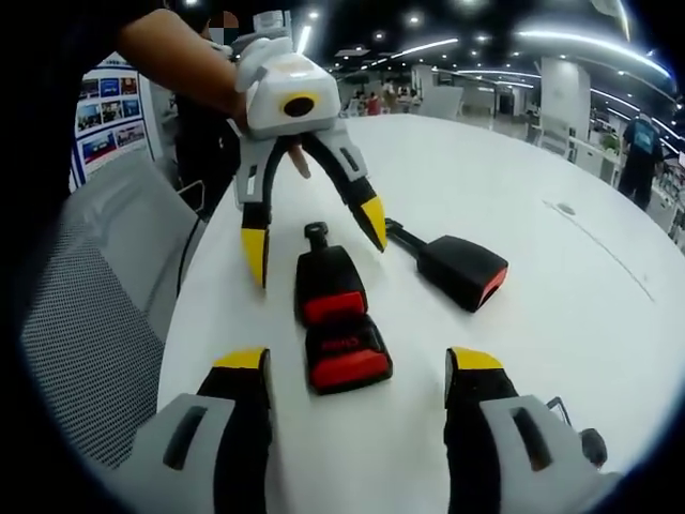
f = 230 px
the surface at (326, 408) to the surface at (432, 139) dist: 31.4 in
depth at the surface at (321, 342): 5.3 in
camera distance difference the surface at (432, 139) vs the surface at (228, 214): 11.7 in
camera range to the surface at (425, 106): 53.0 in
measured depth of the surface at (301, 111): 5.7 in
